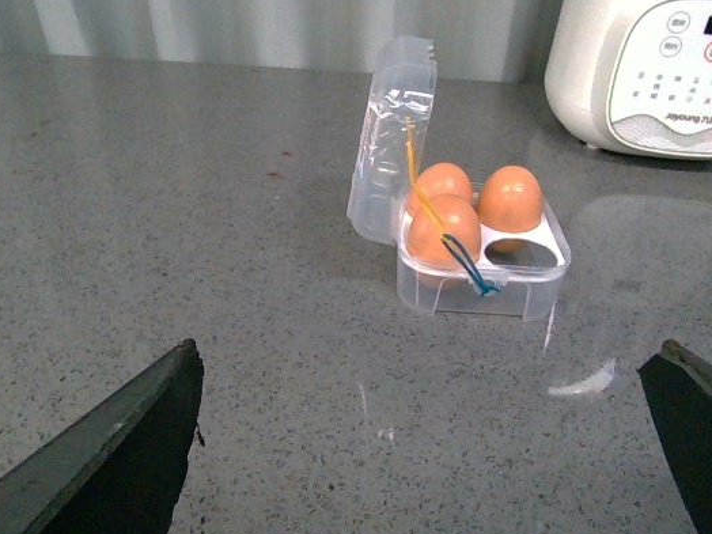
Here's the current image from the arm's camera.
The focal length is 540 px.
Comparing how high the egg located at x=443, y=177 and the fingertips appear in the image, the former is higher.
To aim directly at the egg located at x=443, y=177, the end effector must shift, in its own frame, down.
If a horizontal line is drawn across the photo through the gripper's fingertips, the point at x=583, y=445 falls below it.
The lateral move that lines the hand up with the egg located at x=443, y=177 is 3.5 cm to the right.
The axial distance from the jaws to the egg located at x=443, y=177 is 23.7 cm.
